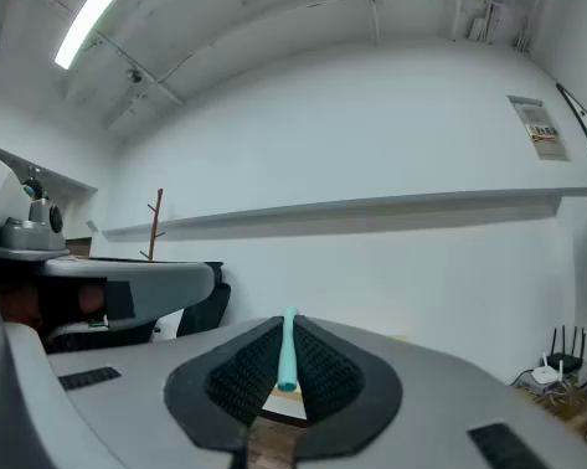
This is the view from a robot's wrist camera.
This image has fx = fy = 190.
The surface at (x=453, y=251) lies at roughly 88 cm from the camera.
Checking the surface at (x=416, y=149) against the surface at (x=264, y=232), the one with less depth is the surface at (x=416, y=149).
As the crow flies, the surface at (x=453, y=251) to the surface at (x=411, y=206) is 36 cm.
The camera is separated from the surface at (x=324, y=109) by 113 cm.
